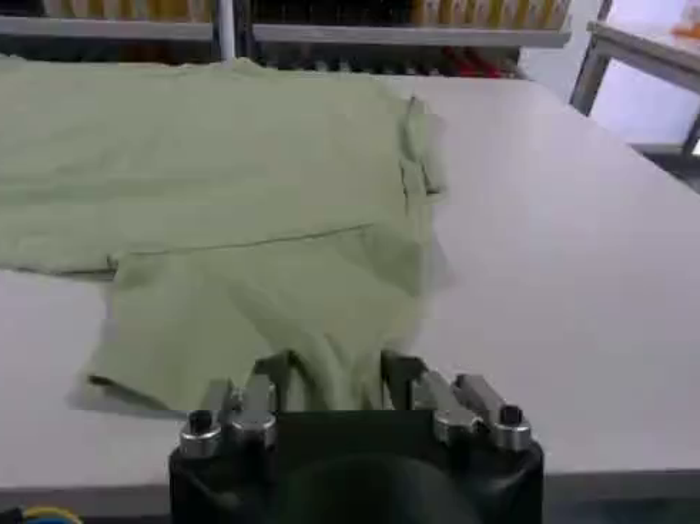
How far is the spot at pixel 639,111 from where the picture was taken?
87.4 inches
How far is the spot at pixel 568,457 from where the picture was taken?
7.7 inches
How far is the spot at pixel 462,141 from where the picture was taken?
16.8 inches
How far is the spot at pixel 606,366 from where the picture was taken?
9.3 inches
How far is the spot at pixel 516,168 from where the picture was taken?
15.5 inches
